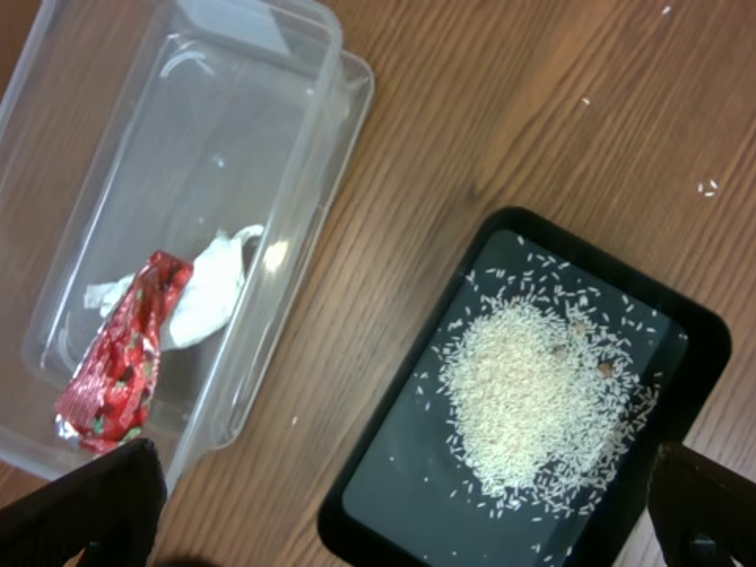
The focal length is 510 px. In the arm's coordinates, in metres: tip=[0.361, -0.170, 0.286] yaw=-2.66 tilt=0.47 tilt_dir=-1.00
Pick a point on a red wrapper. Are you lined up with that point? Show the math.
Red wrapper: pixel (101, 407)
Going straight down, the gripper lands at: (423, 342)
Error right in the picture ≈ -0.205 m
Error up in the picture ≈ -0.038 m
Picture right, in the arm's axes = (cos(yaw), sin(yaw)) = (cos(-2.66), sin(-2.66)) = (-0.886, -0.463)
Picture up, in the arm's axes = (-sin(yaw), cos(yaw)) = (0.463, -0.886)
Move = error right × picture right + error up × picture up = -0.205 × (-0.886, -0.463) + (-0.038) × (0.463, -0.886) = (0.164, 0.129) m
New position = tip + move = (0.361, -0.170) + (0.164, 0.129) = (0.525, -0.041) m
Distance to move = √(0.164² + 0.129²) = 0.209 m
Lined up (within 0.02 m)? 0.209 ≥ 0.02, so no
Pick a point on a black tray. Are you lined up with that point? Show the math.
Black tray: pixel (392, 522)
Going straight down, the gripper lands at: (423, 342)
Error right in the picture ≈ -0.022 m
Error up in the picture ≈ -0.134 m
Picture right, in the arm's axes = (cos(yaw), sin(yaw)) = (cos(-2.66), sin(-2.66)) = (-0.886, -0.463)
Picture up, in the arm's axes = (-sin(yaw), cos(yaw)) = (0.463, -0.886)
Move = error right × picture right + error up × picture up = -0.022 × (-0.886, -0.463) + (-0.134) × (0.463, -0.886) = (-0.043, 0.129) m
New position = tip + move = (0.361, -0.170) + (-0.043, 0.129) = (0.318, -0.041) m
Distance to move = √((-0.043)² + 0.129²) = 0.136 m
Lined up (within 0.02 m)? 0.136 ≥ 0.02, so no
